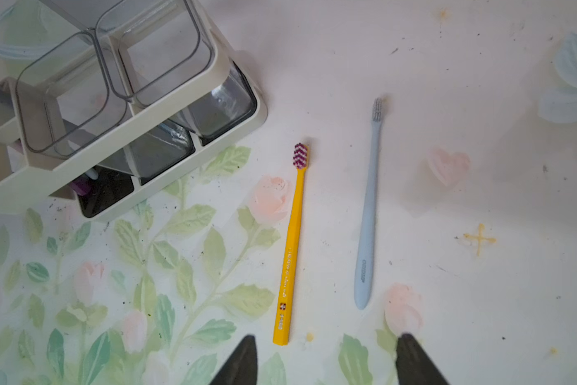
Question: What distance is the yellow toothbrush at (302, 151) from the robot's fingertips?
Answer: Around 19.7 centimeters, I'd say.

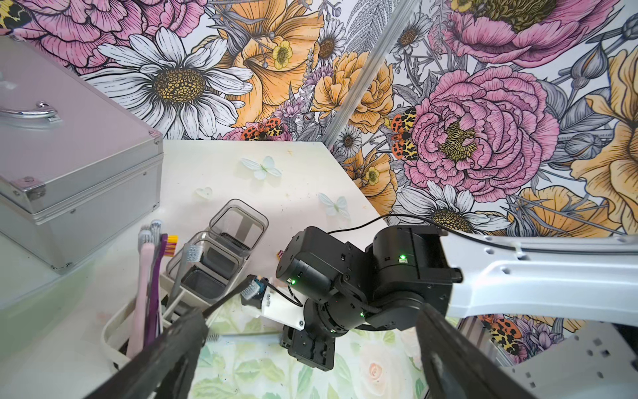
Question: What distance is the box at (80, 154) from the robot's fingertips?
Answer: Around 32.5 centimeters, I'd say.

